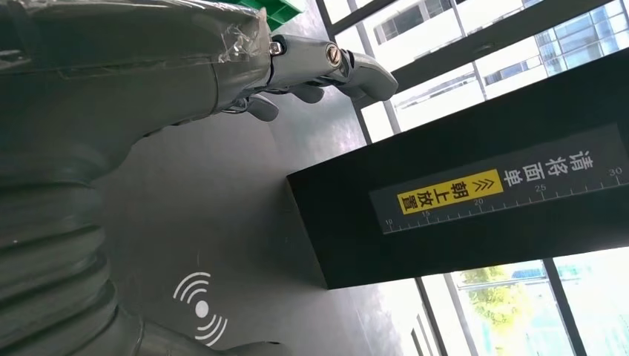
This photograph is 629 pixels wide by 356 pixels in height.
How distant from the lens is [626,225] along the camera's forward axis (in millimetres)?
244

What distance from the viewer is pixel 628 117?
0.764 ft

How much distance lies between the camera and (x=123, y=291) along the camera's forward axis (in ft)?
0.64

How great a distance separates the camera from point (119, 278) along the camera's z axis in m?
0.20
